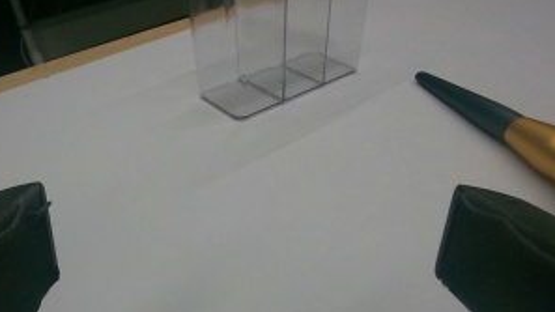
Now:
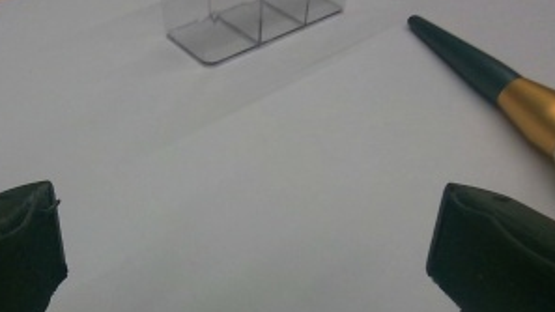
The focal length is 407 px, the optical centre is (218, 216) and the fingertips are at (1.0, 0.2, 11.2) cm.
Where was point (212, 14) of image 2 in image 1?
[241, 77]
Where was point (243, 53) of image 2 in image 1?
[269, 108]
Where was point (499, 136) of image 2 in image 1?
[509, 168]
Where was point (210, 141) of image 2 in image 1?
[243, 181]
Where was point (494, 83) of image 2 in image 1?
[498, 123]
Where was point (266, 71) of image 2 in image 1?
[290, 123]
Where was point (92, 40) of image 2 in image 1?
[136, 103]
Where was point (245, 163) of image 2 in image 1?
[275, 198]
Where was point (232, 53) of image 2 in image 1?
[260, 108]
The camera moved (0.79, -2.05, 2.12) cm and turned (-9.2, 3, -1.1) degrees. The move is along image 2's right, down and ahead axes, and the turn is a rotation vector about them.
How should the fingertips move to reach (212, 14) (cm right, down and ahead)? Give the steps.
In image 1: (241, 77)
Lens distortion: small, but the parallax is too slight for a reliable depth
Depth by eye ~ 24.4 cm
Right of the camera ~ -0.4 cm
Down from the camera ~ -12.3 cm
Offset = (right, down, depth) - fingertips = (-0.4, -12.3, 24.4) - (1.0, 0.2, 11.2) = (-1.4, -12.5, 13.2) cm
Between the fingers? no
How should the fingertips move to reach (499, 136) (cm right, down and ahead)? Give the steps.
In image 1: (509, 168)
Lens distortion: small
Without the rotation = (509, 168) rotated by (9.2, -3, 1.1) degrees = (488, 108)
Disparity in y = 108 - 136 = -28 px
Pixels from centre = 108 - 216 = -108 px
Depth = (focal length * move down - pixels from centre * move ahead) / disparity = (407 * (-2.05) - (-108) * 2.12) / (-28) = (-834.35 - (-228.96)) / (-28) = -605.39 / (-28) = 21.6 cm
Right of the camera ~ 15.1 cm
Down from the camera ~ -4.3 cm
Offset = (right, down, depth) - fingertips = (15.1, -4.3, 21.6) - (1.0, 0.2, 11.2) = (14.1, -4.5, 10.4) cm
Between the fingers? no
